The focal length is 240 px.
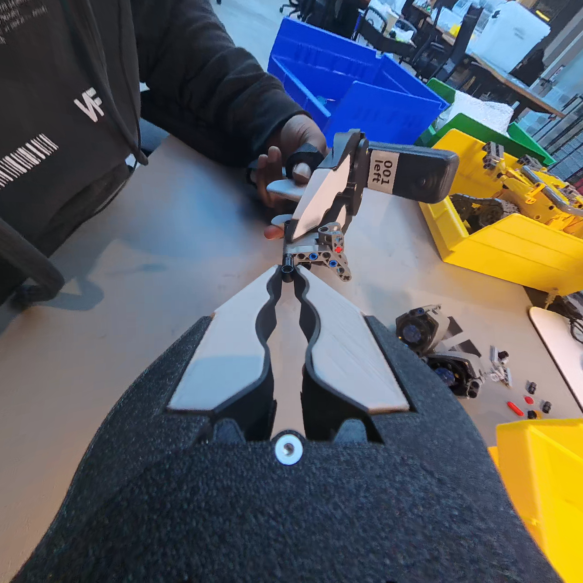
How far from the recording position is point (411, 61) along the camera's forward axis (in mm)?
3712

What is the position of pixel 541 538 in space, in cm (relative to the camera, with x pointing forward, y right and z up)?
(14.4, 14.7, -14.5)

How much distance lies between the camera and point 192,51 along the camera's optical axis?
0.885 feet

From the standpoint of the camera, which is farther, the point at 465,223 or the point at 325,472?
the point at 465,223

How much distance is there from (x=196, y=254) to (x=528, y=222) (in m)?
0.371

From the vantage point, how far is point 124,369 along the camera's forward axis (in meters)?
0.162

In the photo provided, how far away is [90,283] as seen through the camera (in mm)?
184

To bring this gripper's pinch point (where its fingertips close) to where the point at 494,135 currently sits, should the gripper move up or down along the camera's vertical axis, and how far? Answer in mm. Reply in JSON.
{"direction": "up", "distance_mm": 310}

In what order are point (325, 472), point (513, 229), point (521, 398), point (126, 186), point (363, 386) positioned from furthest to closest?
point (513, 229)
point (521, 398)
point (126, 186)
point (363, 386)
point (325, 472)

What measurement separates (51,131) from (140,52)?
20.4 cm

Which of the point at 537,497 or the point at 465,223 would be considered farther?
the point at 465,223

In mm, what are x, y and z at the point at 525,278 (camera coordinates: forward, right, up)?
(385, 368, 21)

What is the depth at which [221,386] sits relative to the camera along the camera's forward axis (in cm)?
6.9

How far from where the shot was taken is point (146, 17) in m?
0.252

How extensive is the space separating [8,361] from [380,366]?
0.208 metres

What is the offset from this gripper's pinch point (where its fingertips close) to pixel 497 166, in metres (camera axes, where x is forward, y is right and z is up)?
(0.218, 0.312, 0.175)

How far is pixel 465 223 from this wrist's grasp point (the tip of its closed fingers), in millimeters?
437

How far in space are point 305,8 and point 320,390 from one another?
3750mm

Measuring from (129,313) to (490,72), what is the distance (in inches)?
158.13

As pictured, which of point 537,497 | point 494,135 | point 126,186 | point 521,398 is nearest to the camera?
point 537,497

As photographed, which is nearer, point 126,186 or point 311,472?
point 311,472

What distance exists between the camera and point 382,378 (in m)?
0.071

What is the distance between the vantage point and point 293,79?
16.49 inches

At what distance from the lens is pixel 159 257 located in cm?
21.4

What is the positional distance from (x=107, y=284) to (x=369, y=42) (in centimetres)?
234.1

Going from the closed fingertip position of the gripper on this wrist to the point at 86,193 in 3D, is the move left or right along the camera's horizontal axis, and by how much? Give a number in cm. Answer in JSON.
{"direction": "left", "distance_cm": 16.8}

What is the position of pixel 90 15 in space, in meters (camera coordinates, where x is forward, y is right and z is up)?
(0.159, -0.130, 0.179)
